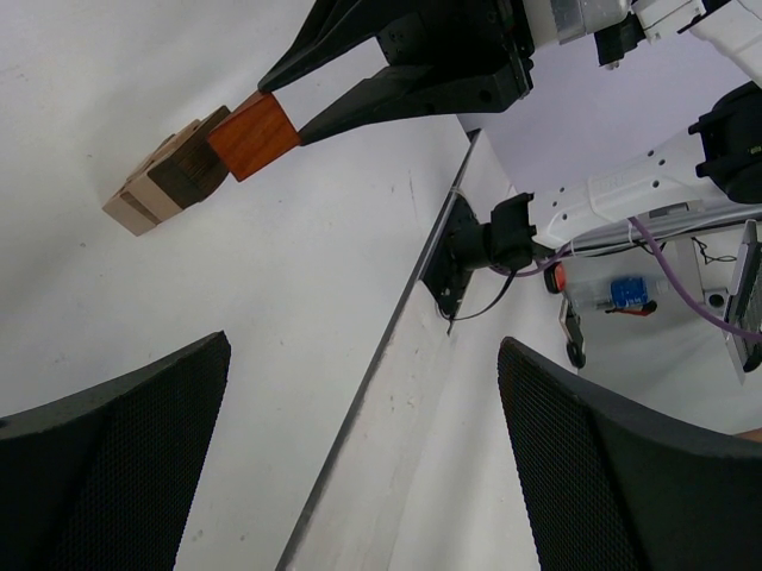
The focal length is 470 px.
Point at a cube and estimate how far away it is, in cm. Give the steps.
Pixel: (254, 135)
Edge pixels: (218, 156), (285, 113)
Apparent size = √((285 − 218)² + (156 − 113)²) = 80 px
Physical size ≈ 4.1 cm
Distance = focal length × physical size / apparent size = 470 × 4.1 / 80 = 24.1 cm
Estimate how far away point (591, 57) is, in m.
0.699
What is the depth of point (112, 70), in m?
0.341
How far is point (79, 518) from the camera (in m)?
0.077
